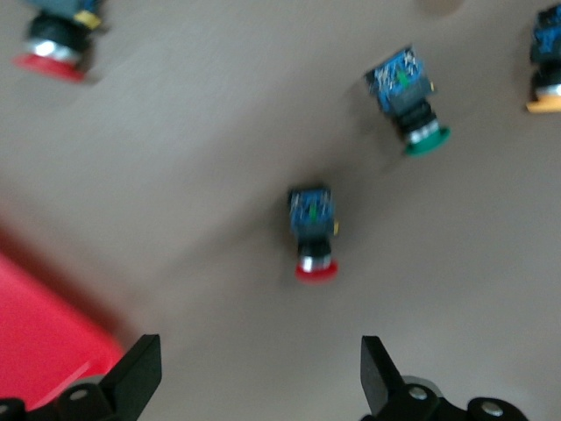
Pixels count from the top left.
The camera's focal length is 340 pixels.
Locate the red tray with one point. 44,351
